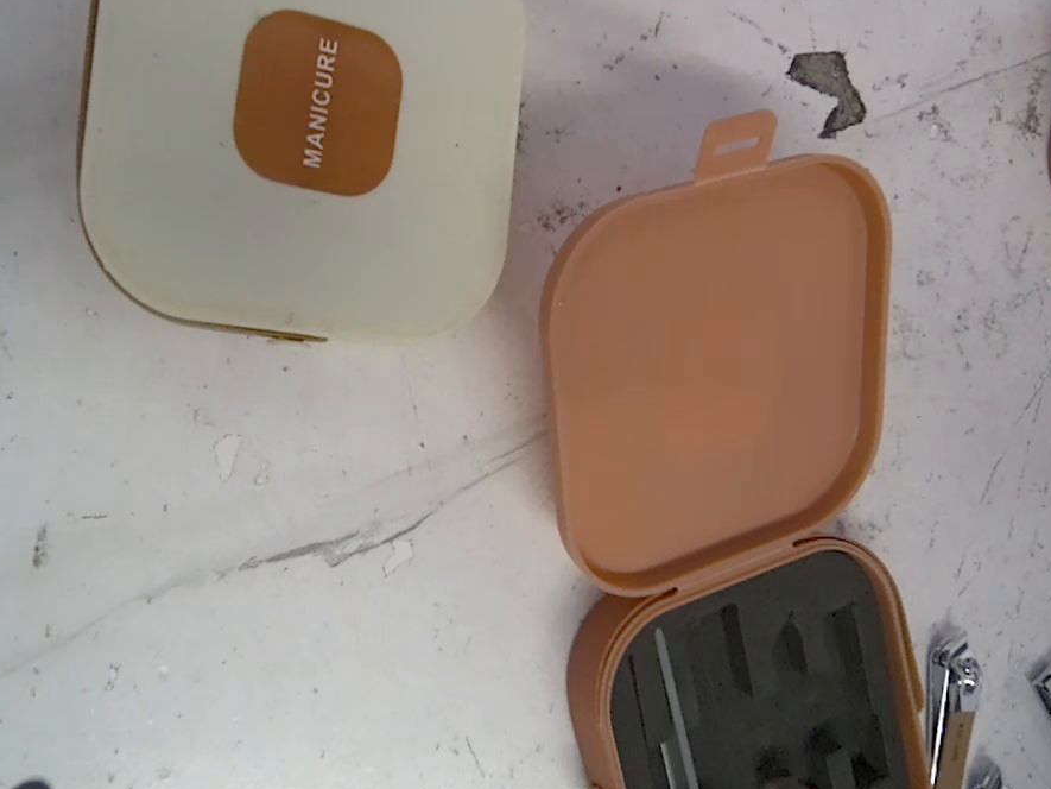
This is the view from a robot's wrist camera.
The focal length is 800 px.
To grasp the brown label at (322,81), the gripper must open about 3.9 centimeters.
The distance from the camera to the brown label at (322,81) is 20.0 centimeters.
